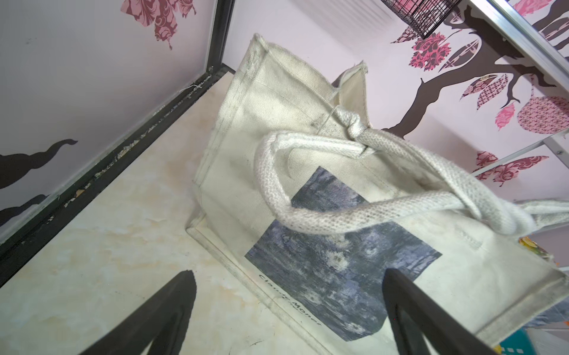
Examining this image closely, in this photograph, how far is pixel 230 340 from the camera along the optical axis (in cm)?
27.5

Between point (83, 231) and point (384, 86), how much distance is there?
26.87 inches

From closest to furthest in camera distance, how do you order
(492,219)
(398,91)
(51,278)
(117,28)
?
(492,219) → (51,278) → (117,28) → (398,91)

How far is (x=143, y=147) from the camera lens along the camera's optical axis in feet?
1.198

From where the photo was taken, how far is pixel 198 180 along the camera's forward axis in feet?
0.710

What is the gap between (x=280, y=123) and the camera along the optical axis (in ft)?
0.544

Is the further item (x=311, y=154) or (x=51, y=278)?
(x=51, y=278)

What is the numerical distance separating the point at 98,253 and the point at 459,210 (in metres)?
0.393

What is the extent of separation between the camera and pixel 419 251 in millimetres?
201

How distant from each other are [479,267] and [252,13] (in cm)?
62.2

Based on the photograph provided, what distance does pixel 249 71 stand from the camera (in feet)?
0.471

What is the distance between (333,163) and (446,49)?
0.519 metres

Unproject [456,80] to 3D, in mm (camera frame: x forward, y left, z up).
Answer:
(511, -434, 213)

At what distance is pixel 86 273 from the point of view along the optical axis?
24.5 cm

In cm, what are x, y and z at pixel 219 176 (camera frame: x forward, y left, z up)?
(20.6, 7.0, -0.7)

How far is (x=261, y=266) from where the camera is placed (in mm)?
253

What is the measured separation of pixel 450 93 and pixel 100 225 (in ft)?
2.580

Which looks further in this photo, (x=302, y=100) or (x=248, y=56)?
(x=302, y=100)

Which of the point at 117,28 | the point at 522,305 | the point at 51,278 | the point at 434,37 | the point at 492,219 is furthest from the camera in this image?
the point at 434,37

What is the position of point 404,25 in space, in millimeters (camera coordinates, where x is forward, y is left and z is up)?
(458, -271, 310)

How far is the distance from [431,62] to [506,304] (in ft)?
1.631

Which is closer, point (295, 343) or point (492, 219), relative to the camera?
point (492, 219)

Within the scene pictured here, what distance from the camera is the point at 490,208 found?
13.1 cm
